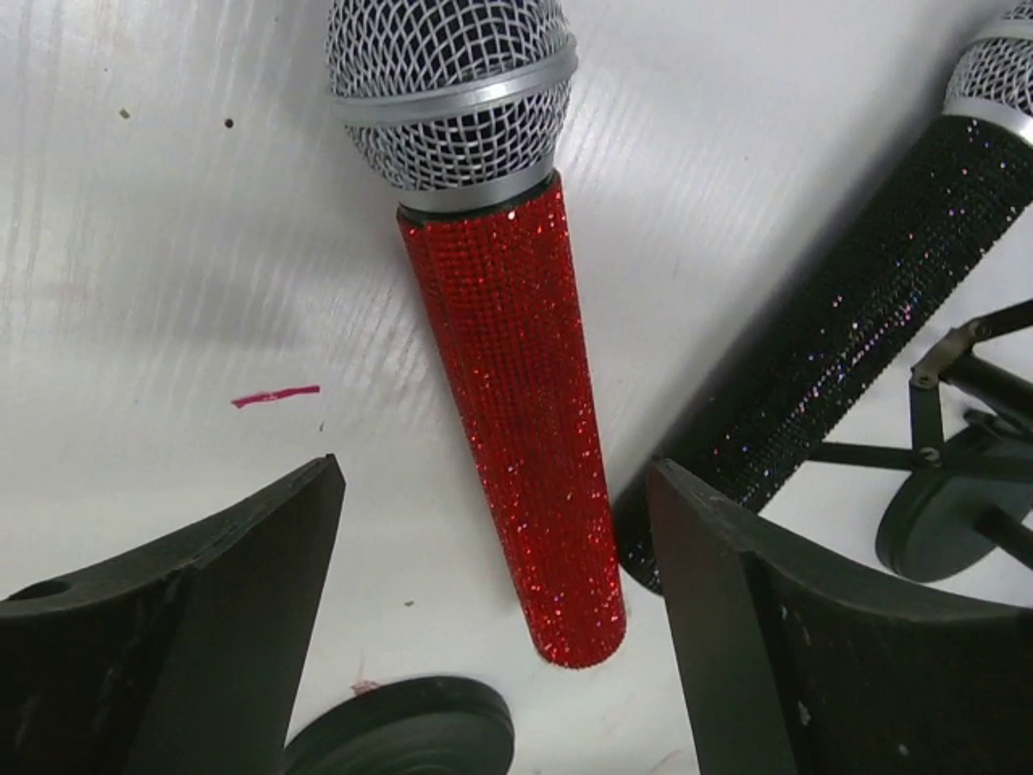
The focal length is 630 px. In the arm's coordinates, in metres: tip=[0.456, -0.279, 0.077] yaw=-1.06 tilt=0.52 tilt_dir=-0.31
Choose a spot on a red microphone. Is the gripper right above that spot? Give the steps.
Red microphone: pixel (514, 438)
Where the gripper would land: (453, 409)
Error right in the image ≈ 0.014 m
Error up in the image ≈ -0.007 m
Image right, in the arm's axes = (cos(yaw), sin(yaw)) = (cos(-1.06), sin(-1.06)) = (0.489, -0.872)
Image up, in the arm's axes = (-sin(yaw), cos(yaw)) = (0.872, 0.489)
Move = error right * image right + error up * image up = 0.014 * (0.489, -0.872) + (-0.007) * (0.872, 0.489) = (0.001, -0.016) m
Target = tip + move = (0.456, -0.279) + (0.001, -0.016) = (0.457, -0.295) m
Length of the move = sqrt(0.001^2 + (-0.016)^2) = 0.016 m
Lined up (within 0.02 m)? 0.016 < 0.02, so yes
